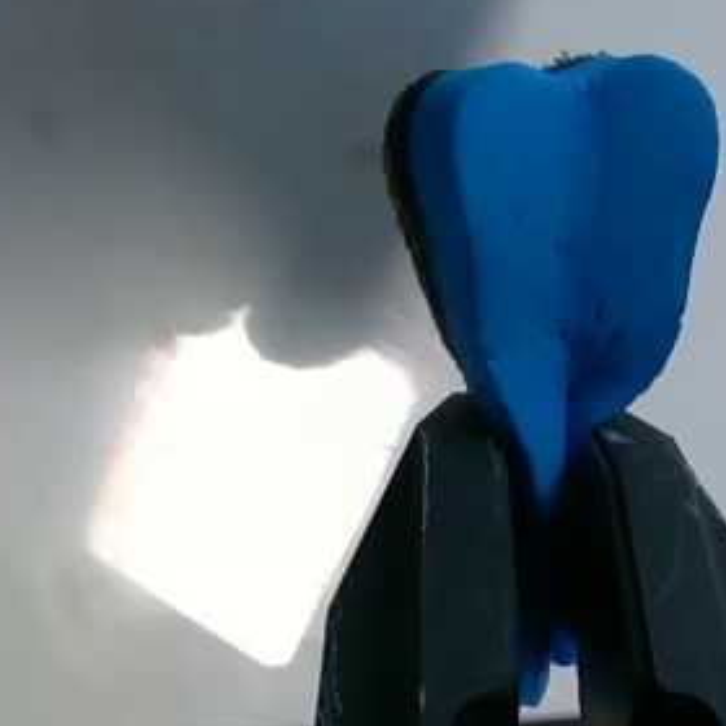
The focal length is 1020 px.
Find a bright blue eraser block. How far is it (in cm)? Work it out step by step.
Pixel: (566, 245)
Edge pixels: (540, 68), (592, 430)
Size in the image = √((592 - 540)² + (430 - 68)²) = 366 px
Actual size ≈ 4.0 cm
Distance = focal length · actual size / size in the image = 1020 · 4.0 / 366 = 11.1 cm
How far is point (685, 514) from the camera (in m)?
0.10
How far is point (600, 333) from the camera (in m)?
0.11
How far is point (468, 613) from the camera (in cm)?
8.9
